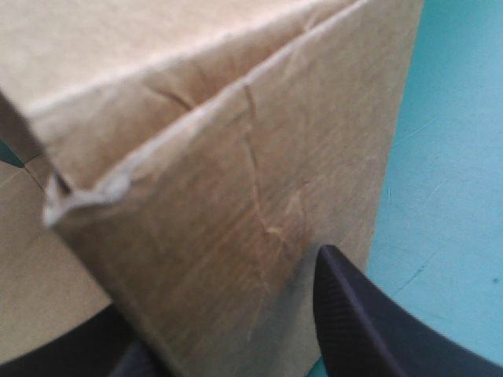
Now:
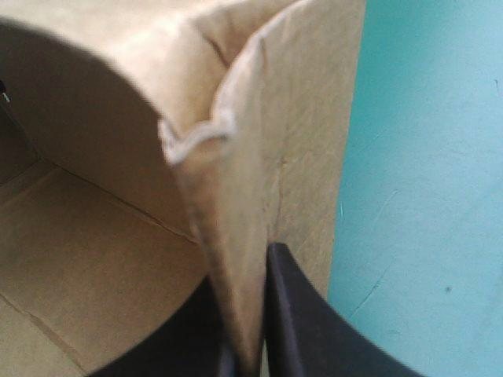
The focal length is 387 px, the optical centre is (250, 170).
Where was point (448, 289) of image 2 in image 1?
[495, 280]
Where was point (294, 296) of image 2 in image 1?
on the gripper
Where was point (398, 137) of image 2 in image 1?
[453, 125]
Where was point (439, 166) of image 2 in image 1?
[494, 158]
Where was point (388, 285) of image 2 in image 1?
[433, 270]
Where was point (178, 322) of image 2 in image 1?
on the gripper
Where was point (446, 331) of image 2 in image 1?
[490, 320]
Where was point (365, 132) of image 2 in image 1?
[418, 117]
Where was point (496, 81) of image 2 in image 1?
out of view
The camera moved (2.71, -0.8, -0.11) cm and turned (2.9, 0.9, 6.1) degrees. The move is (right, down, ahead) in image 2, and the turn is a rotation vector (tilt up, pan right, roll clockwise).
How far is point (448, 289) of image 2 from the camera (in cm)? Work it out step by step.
Match in image 1: (495, 280)
Lens distortion: small
Without the rotation = (495, 280) rotated by (-2.9, -0.9, -6.1) degrees = (501, 274)
Parallax in x = 501 - 448 = 53 px
Pixels from centre = 501 - 250 = 251 px
Depth = (focal length * move right - pixels from centre * move ahead) / parallax = (387 * 2.71 - 251 * (-0.11)) / 53 = (1048.77 - (-27.61)) / 53 = 1076.38 / 53 = 20.3 cm
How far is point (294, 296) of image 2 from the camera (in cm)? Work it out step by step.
Match in image 1: it moves with the camera, so can't triangulate
Estimated depth ~ 8.7 cm
